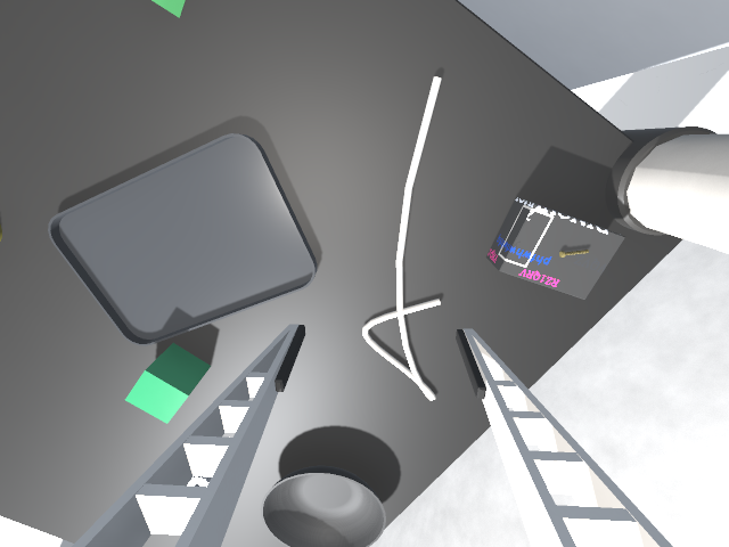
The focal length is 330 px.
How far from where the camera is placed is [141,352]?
1.274ft

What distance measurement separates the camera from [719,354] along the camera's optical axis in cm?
33.7

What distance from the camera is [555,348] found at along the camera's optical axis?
0.37m

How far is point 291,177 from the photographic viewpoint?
310 millimetres

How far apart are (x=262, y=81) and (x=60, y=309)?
336mm

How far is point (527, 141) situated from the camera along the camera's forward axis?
0.956 feet

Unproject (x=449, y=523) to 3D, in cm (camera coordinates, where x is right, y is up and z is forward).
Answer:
(13.5, -39.8, 52.8)

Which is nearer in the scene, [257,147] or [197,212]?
[257,147]

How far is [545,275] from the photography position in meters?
0.29

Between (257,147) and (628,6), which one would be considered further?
(628,6)

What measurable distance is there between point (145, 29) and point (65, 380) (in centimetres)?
40.3

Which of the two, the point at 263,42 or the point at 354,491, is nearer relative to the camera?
the point at 263,42

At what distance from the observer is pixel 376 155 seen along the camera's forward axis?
0.985 ft

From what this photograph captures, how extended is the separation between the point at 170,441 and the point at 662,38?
2.837ft

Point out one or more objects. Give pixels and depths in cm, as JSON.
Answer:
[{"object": "bowl", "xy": [322, 509], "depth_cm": 47.0}, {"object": "bolt", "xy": [572, 253], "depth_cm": 28.2}, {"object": "tray", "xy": [187, 242], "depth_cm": 33.3}, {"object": "box", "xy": [542, 243], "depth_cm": 28.3}, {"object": "cube", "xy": [168, 383], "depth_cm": 34.0}]

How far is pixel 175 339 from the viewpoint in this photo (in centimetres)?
38.0

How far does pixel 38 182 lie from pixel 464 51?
1.343 feet

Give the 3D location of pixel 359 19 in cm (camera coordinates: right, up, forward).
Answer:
(-0.4, 20.1, 26.4)
